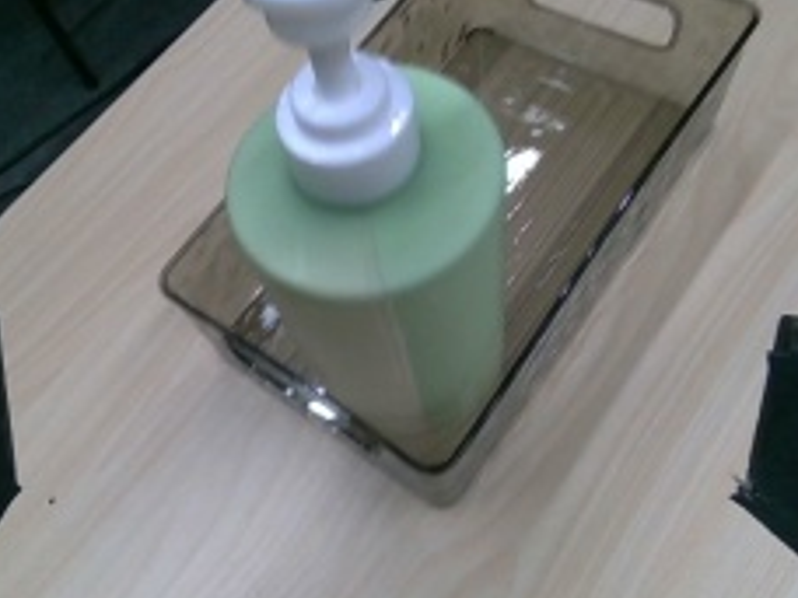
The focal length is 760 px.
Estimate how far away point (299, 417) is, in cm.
38.2
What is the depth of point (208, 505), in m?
0.372
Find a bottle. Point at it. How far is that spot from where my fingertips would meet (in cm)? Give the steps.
Where the fingertips would meet: pixel (376, 351), depth: about 11.4 cm
Bottle: pixel (365, 169), depth: about 17.9 cm
Ahead = object depth - fingertip depth = 17.9 - 11.4 = 6.5 cm
Right of the fingertips: about 0.3 cm
Down from the fingertips: about -3.9 cm
Straight-line distance = sqrt(ahead^2 + right^2 + down^2) = sqrt(6.5^2 + 0.3^2 + (-3.9)^2) = 7.6 cm
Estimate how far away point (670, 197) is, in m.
0.389
